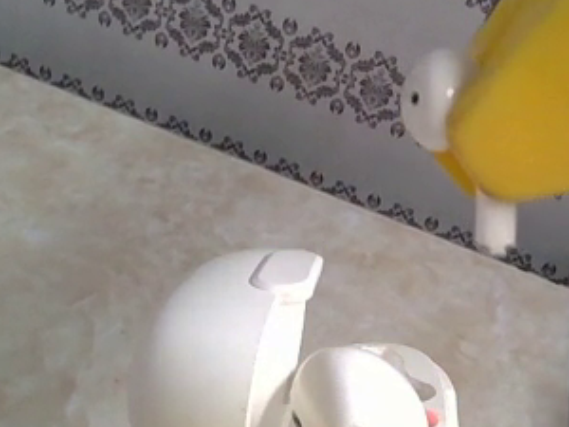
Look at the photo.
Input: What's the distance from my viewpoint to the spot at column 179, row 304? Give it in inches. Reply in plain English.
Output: That's 3.1 inches.
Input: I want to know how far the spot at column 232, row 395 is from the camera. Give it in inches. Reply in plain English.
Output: Its depth is about 2.7 inches.
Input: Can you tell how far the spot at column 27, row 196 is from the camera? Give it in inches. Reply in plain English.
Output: The camera is 22.0 inches from the spot at column 27, row 196.
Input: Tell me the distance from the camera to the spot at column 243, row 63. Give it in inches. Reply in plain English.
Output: I'd say 27.8 inches.
